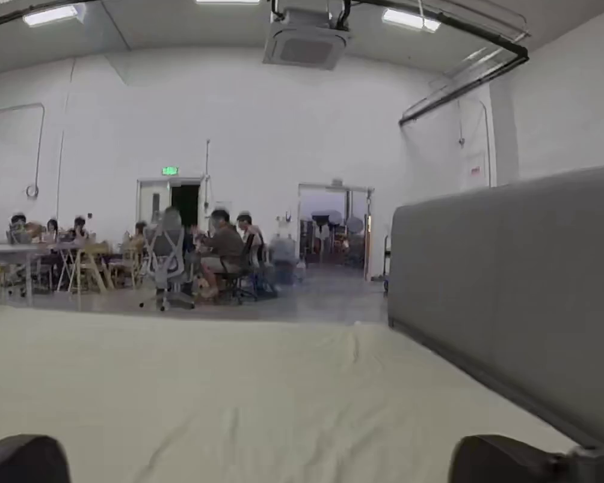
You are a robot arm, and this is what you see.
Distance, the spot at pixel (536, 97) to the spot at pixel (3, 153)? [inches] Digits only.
479.0
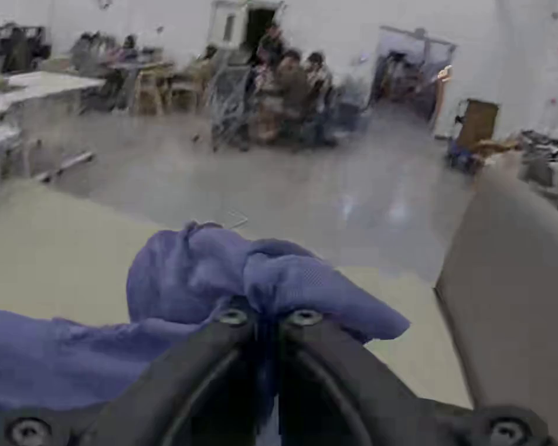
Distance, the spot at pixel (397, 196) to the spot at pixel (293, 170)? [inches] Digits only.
47.3
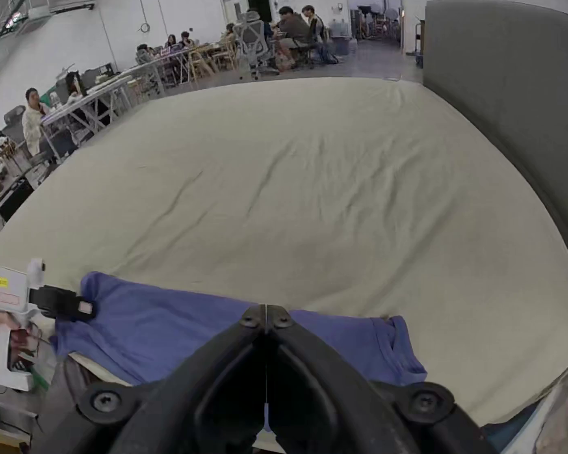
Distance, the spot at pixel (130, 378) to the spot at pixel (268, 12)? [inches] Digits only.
292.4
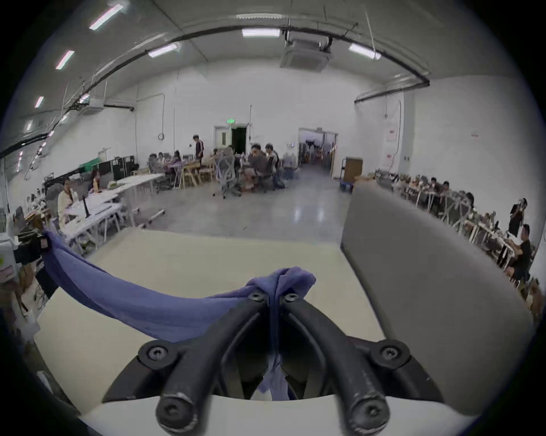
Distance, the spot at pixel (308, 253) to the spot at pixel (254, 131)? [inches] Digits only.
245.9
